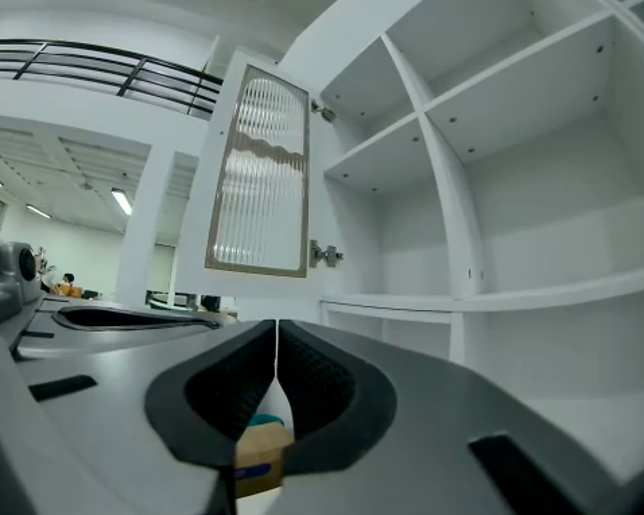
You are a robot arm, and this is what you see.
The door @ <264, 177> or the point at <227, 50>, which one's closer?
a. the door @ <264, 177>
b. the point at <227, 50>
a
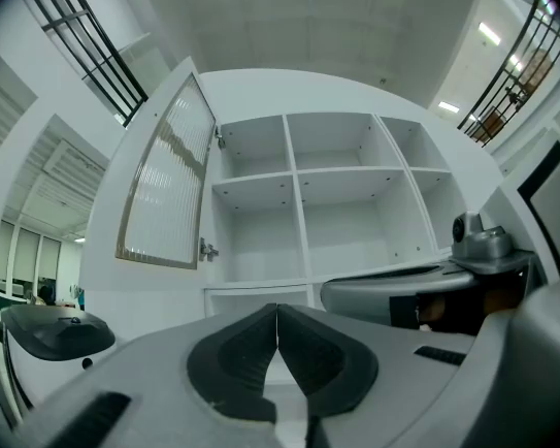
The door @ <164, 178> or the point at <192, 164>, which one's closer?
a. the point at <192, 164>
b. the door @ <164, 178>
b
